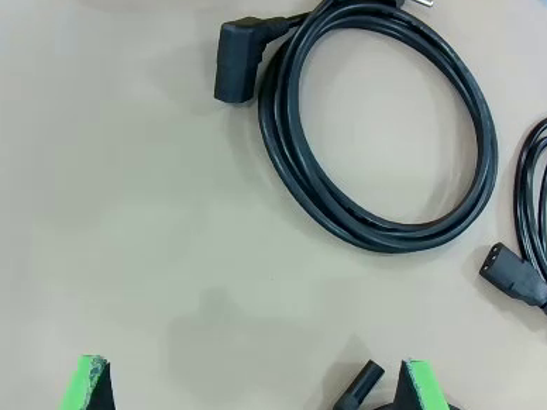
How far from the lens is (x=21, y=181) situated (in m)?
0.234

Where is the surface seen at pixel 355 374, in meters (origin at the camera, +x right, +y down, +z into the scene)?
(0.045, 0.089, 0.258)

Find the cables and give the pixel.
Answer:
[478,144]

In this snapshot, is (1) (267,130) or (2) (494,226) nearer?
(1) (267,130)

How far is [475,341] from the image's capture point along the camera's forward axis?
279 millimetres

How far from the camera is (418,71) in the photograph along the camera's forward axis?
30.1 cm

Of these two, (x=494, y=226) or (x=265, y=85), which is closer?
(x=265, y=85)

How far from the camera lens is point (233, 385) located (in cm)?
24.2

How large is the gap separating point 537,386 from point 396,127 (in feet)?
0.623

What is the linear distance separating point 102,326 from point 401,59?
22.9 centimetres

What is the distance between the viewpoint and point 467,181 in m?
0.296

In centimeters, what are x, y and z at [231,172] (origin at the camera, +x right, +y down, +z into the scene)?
(-2.1, -1.7, 26.1)

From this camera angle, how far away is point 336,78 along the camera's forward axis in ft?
0.938

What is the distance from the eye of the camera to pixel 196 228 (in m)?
0.251

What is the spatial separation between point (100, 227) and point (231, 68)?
0.335ft

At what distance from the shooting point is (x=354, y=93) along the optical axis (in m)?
0.287

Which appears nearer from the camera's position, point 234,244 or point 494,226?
point 234,244

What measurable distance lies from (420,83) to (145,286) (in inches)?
7.88
